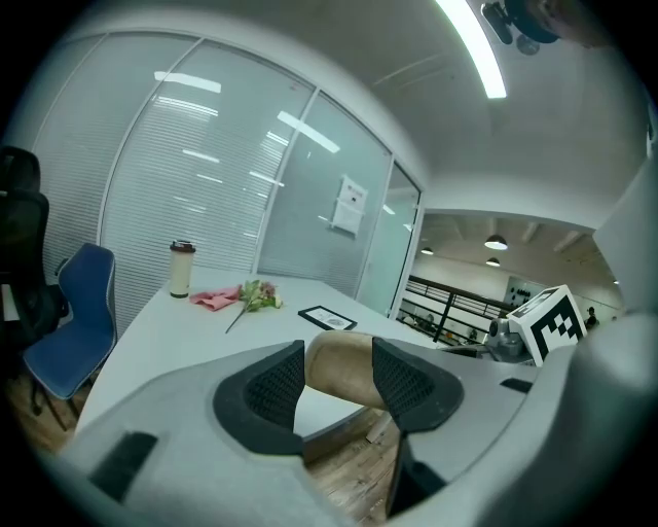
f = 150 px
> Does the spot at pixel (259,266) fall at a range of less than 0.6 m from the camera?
No.
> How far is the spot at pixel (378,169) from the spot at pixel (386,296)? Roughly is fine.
Around 1.7 m.
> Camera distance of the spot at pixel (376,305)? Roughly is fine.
Around 2.1 m.
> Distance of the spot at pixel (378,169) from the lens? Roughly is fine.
Around 1.5 m.
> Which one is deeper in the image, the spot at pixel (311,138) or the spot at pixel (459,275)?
The spot at pixel (459,275).
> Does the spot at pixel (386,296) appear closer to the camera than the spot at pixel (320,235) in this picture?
No.
